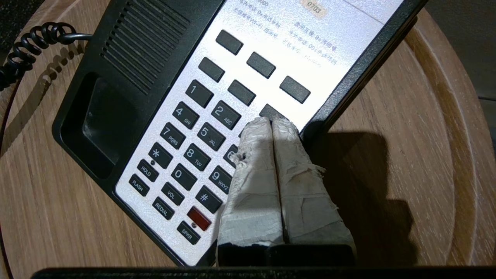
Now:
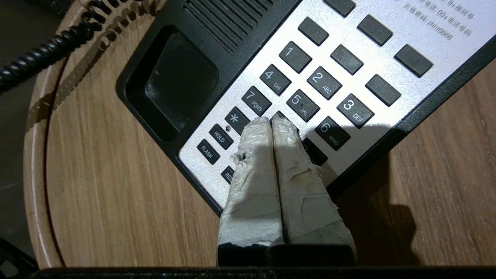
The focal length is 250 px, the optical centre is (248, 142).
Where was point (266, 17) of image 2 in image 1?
[170, 60]
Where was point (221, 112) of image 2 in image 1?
[145, 148]
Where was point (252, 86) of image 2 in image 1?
[168, 123]
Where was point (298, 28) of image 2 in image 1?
[199, 68]
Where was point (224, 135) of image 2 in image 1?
[150, 169]
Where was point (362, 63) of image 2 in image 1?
[254, 95]
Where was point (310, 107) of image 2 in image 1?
[217, 138]
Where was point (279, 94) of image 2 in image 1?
[190, 128]
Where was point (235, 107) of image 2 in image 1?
[156, 142]
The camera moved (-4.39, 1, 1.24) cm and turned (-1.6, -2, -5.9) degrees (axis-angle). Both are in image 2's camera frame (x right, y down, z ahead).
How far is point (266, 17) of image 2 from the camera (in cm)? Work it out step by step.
Same point in image 1: (170, 60)
Lens distortion: small
Without the rotation = (170, 60) rotated by (1.6, 2, 5.9) degrees = (188, 46)
Disparity in x = 188 - 266 = -78 px
Pixels from centre = 188 - 248 = -60 px
Depth = (focal length * move right - pixels from centre * move ahead) / disparity = (250 * (-4.39) - (-60) * 1.24) / (-78) = (-1097.5 - (-74.4)) / (-78) = -1023.1 / (-78) = 13.1 cm
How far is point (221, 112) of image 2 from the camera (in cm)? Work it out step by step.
Same point in image 1: (145, 148)
Lens distortion: small
Without the rotation = (145, 148) rotated by (1.6, 2, 5.9) degrees = (155, 131)
Disparity in x = 155 - 221 = -66 px
Pixels from centre = 155 - 248 = -93 px
Depth = (focal length * move right - pixels from centre * move ahead) / disparity = (250 * (-4.39) - (-93) * 1.24) / (-66) = (-1097.5 - (-115.32)) / (-66) = -982.18 / (-66) = 14.9 cm
